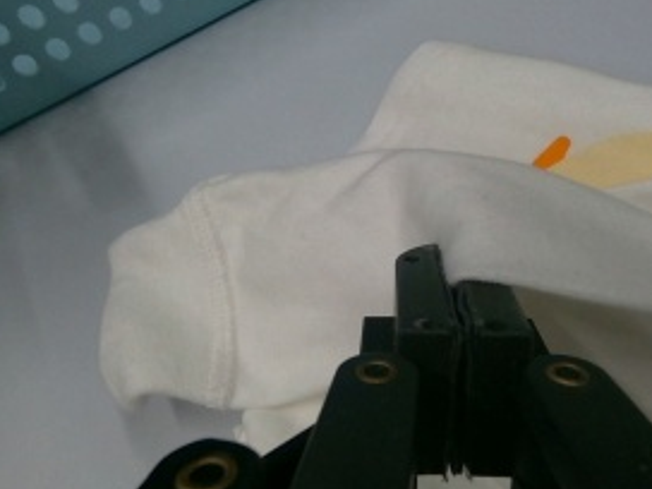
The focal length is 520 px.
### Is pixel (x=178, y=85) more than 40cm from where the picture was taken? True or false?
False.

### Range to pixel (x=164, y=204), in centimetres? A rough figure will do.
~20cm.

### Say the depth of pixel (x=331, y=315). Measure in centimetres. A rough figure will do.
~11cm.

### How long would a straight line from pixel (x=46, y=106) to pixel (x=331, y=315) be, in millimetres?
~208mm.

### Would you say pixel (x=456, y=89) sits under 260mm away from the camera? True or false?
True.

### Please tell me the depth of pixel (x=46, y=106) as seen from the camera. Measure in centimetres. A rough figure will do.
~26cm.

